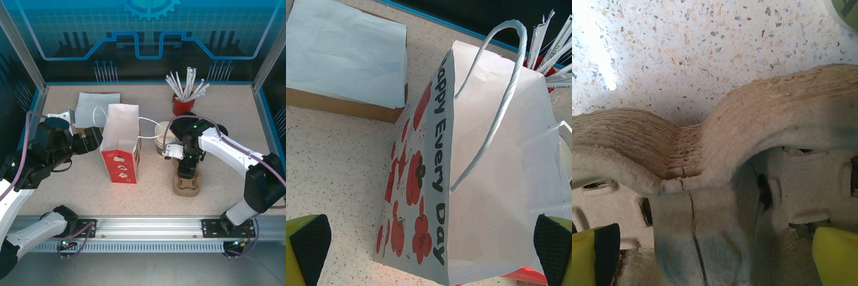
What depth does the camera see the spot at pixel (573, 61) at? 0.147 meters.
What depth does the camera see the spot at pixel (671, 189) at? 0.079 meters.
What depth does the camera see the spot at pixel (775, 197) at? 0.120 meters.
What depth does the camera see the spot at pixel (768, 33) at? 0.145 meters.
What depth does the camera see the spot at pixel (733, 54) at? 0.150 meters.
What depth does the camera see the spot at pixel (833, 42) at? 0.149 meters.
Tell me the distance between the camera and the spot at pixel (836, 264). 0.063 meters.
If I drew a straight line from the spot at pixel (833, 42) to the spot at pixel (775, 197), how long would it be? 0.105 meters.
